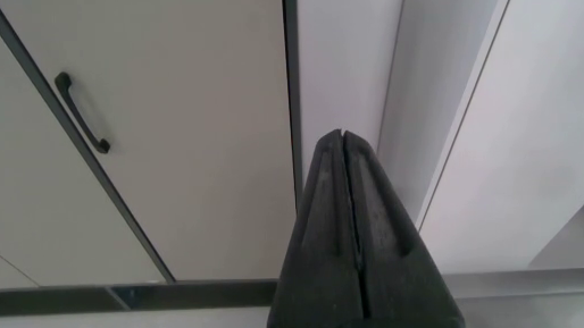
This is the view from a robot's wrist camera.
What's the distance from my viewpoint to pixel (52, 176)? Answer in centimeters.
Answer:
Seen from the camera, pixel (52, 176) lies at a depth of 40.6 cm.
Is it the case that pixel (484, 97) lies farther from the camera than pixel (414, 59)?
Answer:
no
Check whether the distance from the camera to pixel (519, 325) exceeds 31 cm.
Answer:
yes
